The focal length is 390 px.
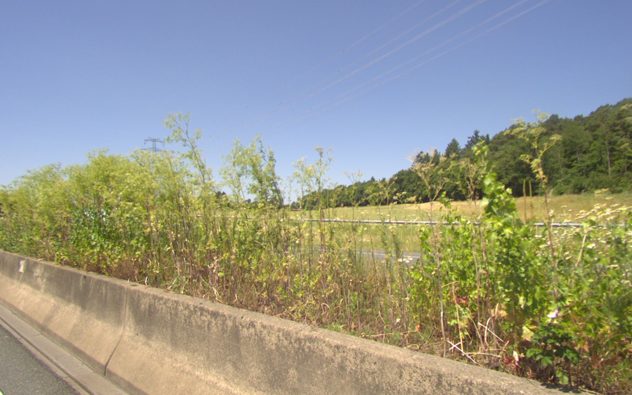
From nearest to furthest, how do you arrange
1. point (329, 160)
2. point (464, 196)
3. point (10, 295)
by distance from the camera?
point (464, 196) → point (329, 160) → point (10, 295)

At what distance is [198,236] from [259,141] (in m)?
1.22

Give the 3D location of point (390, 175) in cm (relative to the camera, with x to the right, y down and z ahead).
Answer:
(43, -12, 228)

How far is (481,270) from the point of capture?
12889mm

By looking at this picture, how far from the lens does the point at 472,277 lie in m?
11.0

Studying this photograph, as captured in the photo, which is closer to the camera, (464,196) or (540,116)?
(540,116)

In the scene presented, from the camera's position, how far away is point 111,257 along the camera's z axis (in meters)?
4.67

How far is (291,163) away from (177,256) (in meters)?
1.73

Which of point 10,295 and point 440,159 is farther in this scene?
point 10,295

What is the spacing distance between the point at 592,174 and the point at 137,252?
9561 cm

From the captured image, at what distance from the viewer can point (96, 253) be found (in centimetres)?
451

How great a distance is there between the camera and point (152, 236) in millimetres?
4228

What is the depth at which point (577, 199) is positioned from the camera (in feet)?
230

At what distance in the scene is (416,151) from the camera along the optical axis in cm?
213

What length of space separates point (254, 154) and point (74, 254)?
290 centimetres

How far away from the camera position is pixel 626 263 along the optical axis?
1778mm

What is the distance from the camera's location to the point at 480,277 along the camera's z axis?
10.9 m

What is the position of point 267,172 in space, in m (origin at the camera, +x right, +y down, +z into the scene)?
(-0.56, -0.28, 4.42)

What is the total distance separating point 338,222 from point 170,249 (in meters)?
2.31

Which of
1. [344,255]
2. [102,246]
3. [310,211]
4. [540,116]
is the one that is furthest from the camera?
[102,246]

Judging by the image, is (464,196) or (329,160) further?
(329,160)

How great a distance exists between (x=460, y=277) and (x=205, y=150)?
9.17 m

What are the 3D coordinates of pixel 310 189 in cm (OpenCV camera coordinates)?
(-5, -7, 324)
